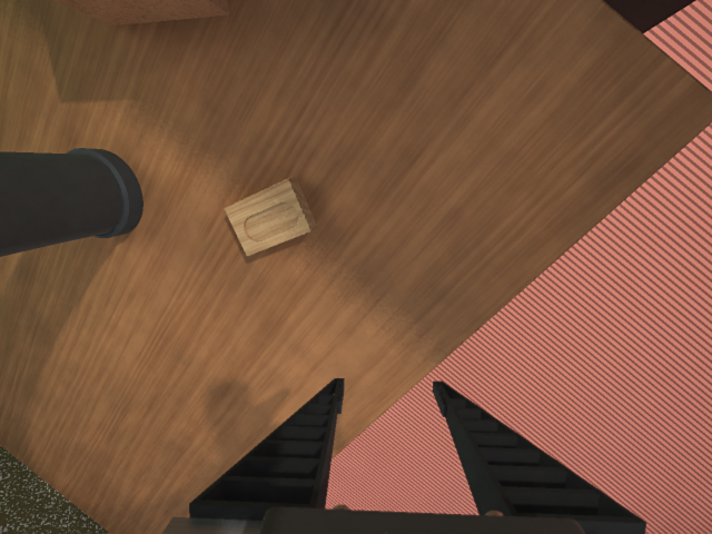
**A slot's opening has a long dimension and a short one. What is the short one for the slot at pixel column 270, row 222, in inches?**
1

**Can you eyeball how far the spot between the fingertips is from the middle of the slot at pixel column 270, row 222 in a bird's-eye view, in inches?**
5

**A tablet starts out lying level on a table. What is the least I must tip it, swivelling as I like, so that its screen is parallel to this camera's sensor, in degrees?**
22

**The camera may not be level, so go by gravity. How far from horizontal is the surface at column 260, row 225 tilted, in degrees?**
0

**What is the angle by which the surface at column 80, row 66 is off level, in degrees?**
0

